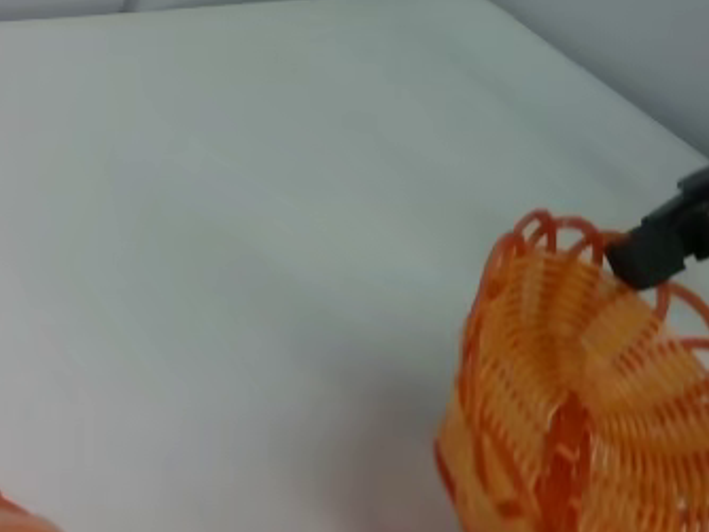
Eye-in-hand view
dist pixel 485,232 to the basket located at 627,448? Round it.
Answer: ~20 cm
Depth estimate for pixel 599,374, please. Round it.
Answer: ~48 cm
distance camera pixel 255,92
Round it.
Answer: ~65 cm
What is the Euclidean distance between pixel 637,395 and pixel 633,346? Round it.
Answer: ~2 cm
